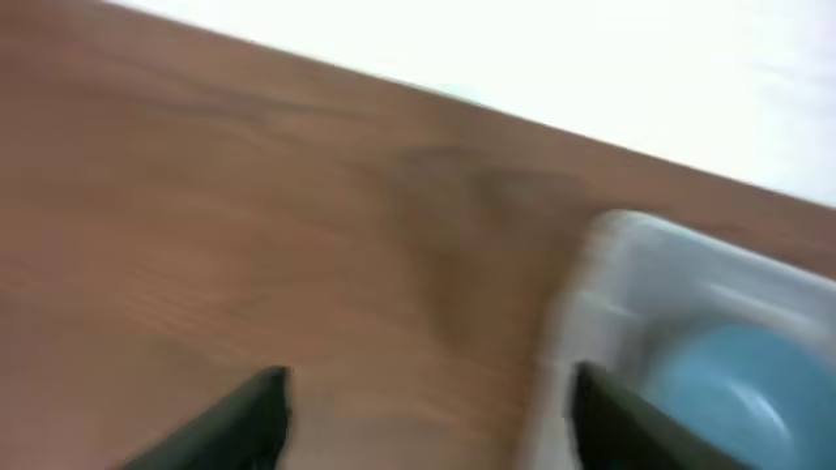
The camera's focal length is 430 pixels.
Give me the in-plane correction for aiming the gripper at the blue bowl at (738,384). (in cm)
25.8 cm right; 18.6 cm down.
Tool tip moves 10 cm along its heading. Still short of the blue bowl afterwards?
Yes.
